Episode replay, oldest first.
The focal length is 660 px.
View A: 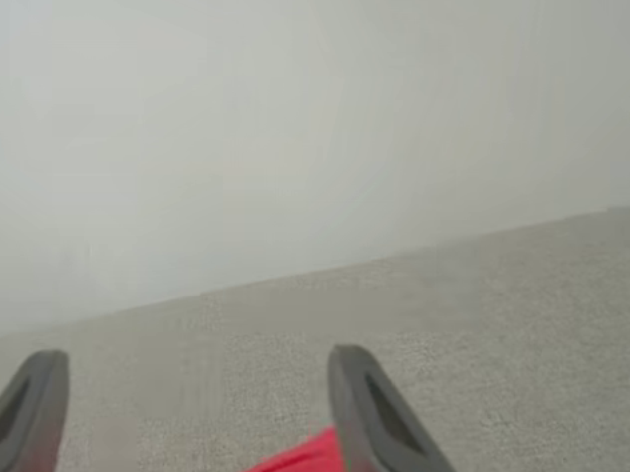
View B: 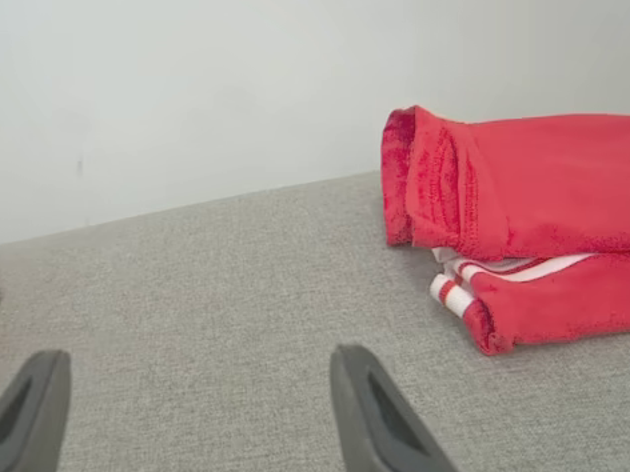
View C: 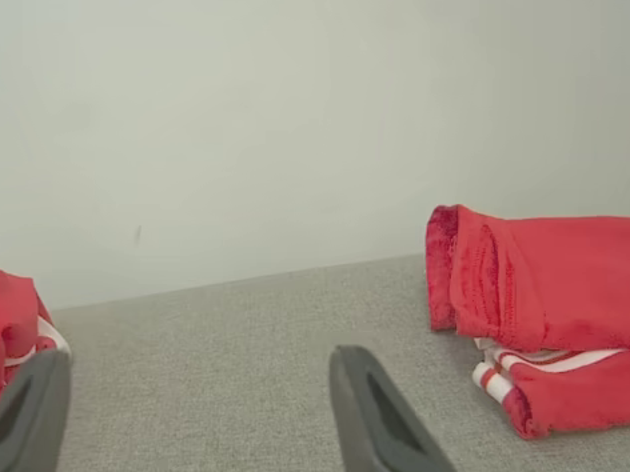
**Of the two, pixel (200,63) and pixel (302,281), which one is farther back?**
Pixel (200,63).

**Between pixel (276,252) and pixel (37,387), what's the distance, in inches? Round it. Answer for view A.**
19 inches.

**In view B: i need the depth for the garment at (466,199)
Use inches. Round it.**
11 inches.

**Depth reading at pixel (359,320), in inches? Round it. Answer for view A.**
14 inches.

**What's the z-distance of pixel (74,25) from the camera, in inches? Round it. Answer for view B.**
21 inches.

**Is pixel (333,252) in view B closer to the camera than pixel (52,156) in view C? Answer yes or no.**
Yes.

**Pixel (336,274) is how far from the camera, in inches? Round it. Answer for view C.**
18 inches.

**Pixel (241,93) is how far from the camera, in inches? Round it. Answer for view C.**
23 inches.

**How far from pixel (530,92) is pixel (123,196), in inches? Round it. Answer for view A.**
13 inches.

